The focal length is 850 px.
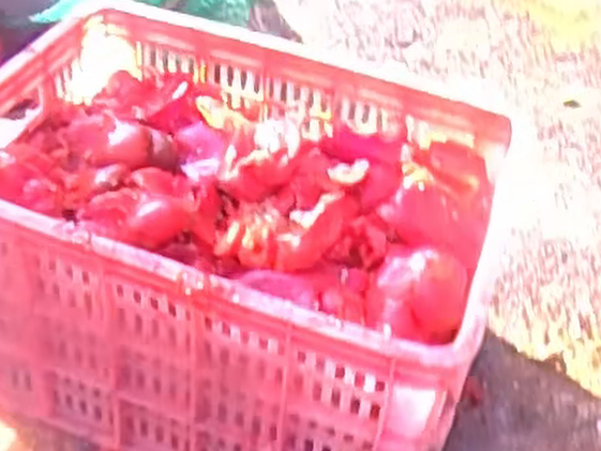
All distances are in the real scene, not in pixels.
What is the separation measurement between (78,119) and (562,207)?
2.264ft

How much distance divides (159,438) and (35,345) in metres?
0.148

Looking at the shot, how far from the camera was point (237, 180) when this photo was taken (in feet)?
2.746

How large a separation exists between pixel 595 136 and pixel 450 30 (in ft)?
1.236

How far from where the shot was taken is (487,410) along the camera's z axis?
961mm

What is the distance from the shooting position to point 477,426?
94.9 centimetres

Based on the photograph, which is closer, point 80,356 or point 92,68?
point 80,356

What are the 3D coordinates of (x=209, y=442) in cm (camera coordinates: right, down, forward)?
(-8.4, 19.8, 80.8)

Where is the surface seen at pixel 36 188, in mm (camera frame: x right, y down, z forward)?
(-233, -34, 755)

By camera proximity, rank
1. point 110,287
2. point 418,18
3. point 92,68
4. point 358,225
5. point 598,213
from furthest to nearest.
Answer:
point 418,18 → point 598,213 → point 92,68 → point 358,225 → point 110,287

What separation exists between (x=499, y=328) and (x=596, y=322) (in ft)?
0.410

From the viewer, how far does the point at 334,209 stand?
2.579 feet

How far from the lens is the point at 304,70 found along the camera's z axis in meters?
0.938

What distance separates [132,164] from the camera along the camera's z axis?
0.828 metres

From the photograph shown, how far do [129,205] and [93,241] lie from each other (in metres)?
0.110

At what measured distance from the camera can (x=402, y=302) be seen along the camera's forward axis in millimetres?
732

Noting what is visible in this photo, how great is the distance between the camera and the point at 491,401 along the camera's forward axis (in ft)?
3.179

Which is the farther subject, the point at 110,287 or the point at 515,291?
the point at 515,291

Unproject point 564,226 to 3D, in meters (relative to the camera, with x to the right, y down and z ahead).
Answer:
(0.364, 0.000, 1.185)

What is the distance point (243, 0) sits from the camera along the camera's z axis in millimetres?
1382

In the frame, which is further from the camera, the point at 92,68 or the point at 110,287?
the point at 92,68

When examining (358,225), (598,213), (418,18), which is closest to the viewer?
(358,225)

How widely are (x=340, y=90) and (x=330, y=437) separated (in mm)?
382
